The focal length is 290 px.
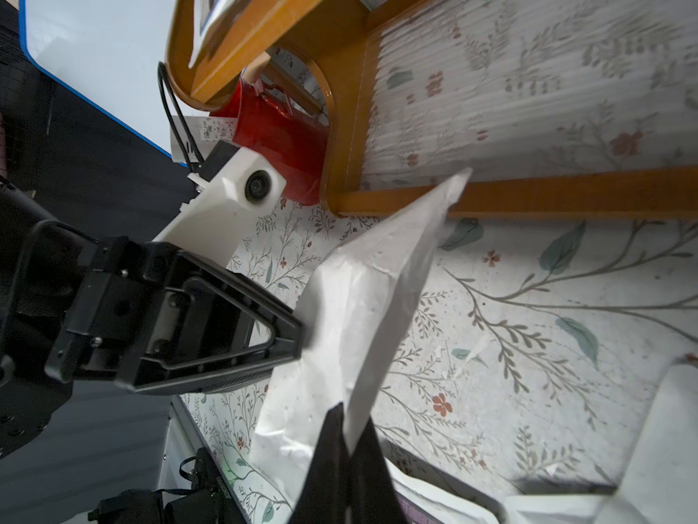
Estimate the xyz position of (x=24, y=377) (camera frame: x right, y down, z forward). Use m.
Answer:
(-0.176, 0.059, 0.161)

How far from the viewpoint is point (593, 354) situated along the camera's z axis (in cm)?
15.2

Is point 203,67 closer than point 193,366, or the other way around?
point 193,366

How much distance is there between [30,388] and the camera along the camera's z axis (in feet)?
0.54

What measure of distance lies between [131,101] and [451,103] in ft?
1.30

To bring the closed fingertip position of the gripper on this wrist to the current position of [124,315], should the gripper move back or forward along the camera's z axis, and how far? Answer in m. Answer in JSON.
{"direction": "forward", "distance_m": 0.028}

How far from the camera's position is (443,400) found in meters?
0.21

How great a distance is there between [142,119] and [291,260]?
0.27 m

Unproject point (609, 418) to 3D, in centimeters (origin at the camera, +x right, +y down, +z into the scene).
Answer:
(12.9, 7.2, 14.5)

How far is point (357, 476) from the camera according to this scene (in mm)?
69

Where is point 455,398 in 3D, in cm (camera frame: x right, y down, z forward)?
(7.2, 8.6, 20.1)

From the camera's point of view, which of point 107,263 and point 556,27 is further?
point 556,27

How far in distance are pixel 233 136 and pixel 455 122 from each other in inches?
7.33

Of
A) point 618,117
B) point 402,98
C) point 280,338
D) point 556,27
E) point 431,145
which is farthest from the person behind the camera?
point 402,98

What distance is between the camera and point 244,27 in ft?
0.42

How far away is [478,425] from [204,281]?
181mm

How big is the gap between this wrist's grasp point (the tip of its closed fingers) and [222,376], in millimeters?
68

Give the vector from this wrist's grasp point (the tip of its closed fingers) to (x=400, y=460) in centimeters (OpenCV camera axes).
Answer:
(3.8, 9.2, 13.0)

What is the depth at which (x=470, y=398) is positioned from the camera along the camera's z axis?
19.4cm

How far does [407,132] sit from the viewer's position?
0.26 meters

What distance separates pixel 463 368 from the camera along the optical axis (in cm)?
20.0

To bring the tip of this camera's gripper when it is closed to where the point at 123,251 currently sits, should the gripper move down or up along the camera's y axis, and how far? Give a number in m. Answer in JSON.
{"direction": "up", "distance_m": 0.053}

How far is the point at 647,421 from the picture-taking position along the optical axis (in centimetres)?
13.6

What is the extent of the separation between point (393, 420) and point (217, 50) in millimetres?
258

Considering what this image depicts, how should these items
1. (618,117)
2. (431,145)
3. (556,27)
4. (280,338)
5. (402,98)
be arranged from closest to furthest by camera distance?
(280,338) → (618,117) → (556,27) → (431,145) → (402,98)

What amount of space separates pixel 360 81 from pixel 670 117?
0.753 ft

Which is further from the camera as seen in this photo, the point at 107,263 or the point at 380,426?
the point at 380,426
